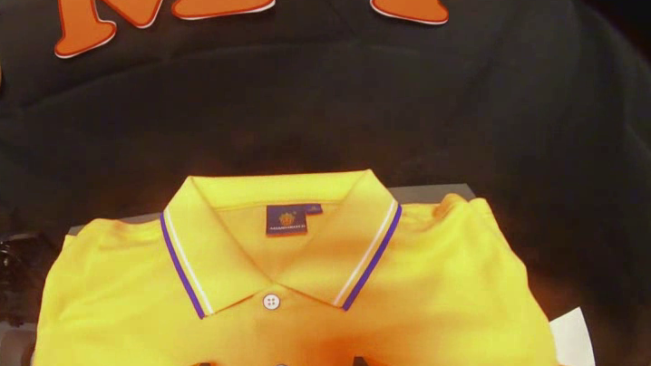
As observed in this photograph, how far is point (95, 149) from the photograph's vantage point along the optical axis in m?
0.458

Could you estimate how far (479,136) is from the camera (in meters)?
0.690

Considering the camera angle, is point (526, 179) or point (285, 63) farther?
point (526, 179)

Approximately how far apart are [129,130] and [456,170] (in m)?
0.769

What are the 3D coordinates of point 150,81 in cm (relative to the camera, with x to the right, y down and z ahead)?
(-27.9, -21.8, 41.8)

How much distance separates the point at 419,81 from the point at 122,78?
538 mm

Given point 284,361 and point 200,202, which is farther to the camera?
point 200,202

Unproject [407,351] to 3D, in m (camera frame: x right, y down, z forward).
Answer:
(0.048, 0.098, 0.130)

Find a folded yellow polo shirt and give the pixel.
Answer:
[438, 303]

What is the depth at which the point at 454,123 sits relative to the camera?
64.9 centimetres

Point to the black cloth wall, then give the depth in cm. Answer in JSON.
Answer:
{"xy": [330, 95], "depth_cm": 53.7}

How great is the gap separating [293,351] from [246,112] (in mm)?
477

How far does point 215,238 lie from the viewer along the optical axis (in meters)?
0.186

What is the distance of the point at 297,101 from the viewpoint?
0.530m

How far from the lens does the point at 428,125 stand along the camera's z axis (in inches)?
25.10

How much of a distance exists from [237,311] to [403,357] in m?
0.099

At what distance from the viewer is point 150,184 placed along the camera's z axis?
56.0cm

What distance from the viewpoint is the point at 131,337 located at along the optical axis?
123mm

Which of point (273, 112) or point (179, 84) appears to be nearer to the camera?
point (179, 84)
